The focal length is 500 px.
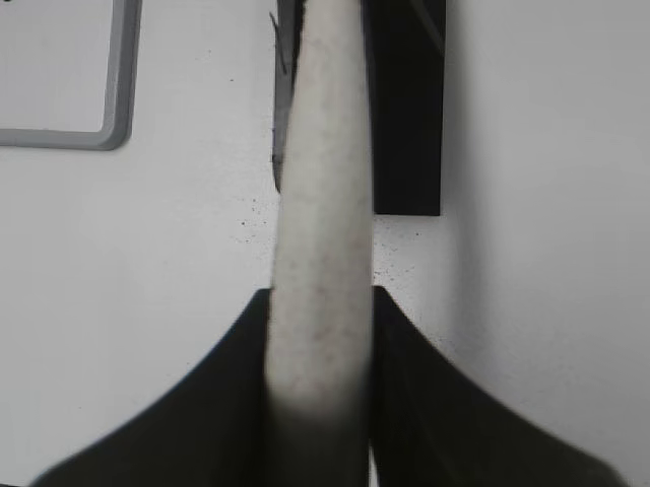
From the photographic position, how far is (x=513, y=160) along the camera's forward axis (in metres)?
0.237

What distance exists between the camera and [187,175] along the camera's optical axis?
0.265 meters

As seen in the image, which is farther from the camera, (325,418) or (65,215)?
(65,215)

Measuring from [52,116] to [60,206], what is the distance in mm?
49

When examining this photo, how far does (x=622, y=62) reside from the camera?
0.230m

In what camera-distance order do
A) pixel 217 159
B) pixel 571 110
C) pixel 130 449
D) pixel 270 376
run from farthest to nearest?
pixel 217 159, pixel 571 110, pixel 270 376, pixel 130 449

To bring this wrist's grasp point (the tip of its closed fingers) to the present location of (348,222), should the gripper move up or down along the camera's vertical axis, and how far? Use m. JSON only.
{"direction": "up", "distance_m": 0.026}

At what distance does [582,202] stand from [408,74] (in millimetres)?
100

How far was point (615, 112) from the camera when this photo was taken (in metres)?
0.230

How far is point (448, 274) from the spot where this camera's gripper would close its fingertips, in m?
0.135

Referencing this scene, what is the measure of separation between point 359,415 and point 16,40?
0.962 ft

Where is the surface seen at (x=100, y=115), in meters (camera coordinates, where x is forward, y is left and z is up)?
(0.267, 0.121, 0.058)

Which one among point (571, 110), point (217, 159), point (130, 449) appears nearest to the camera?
point (130, 449)

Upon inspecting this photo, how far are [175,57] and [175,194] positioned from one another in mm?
73

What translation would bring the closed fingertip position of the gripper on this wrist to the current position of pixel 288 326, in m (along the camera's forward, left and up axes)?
(-0.036, 0.005, 0.008)

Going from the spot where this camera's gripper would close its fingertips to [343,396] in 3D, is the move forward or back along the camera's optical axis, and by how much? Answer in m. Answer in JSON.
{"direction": "back", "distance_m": 0.039}

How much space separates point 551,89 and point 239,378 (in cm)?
21.4

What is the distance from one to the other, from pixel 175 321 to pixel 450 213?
0.501ft

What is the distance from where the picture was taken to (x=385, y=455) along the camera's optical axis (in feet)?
0.296

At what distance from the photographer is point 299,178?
0.091 meters

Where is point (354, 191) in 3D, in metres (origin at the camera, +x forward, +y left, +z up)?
(0.090, -0.005, 0.006)

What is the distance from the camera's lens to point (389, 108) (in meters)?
0.241

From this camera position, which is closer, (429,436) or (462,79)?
(429,436)

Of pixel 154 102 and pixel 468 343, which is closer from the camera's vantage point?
pixel 468 343

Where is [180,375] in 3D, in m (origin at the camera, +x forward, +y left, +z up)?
(0.263, 0.077, -0.080)

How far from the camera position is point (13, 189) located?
281mm

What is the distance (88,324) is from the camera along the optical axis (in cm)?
27.2
